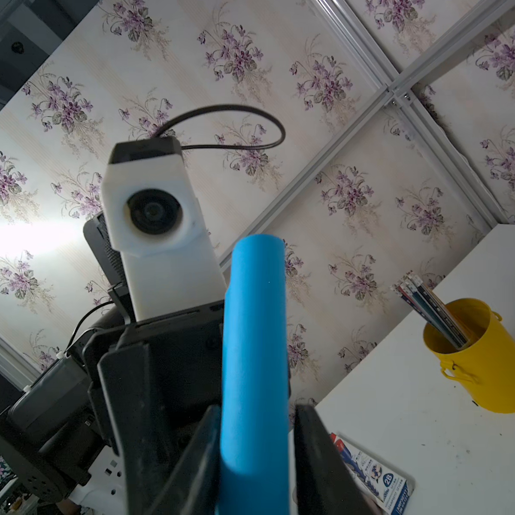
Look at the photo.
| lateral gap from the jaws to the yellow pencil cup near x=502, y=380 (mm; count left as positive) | -314 |
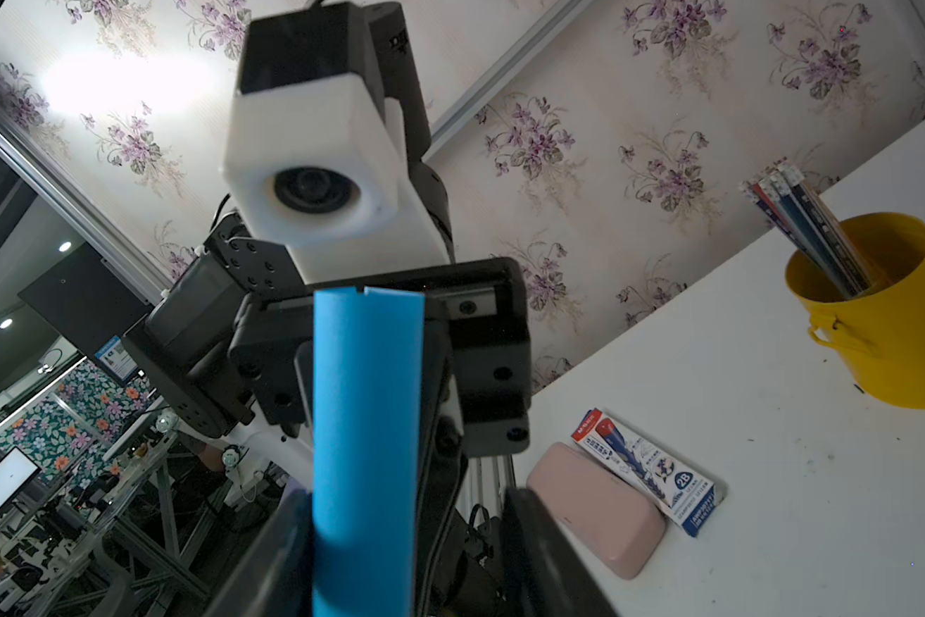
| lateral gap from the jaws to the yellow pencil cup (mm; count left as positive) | -369 |
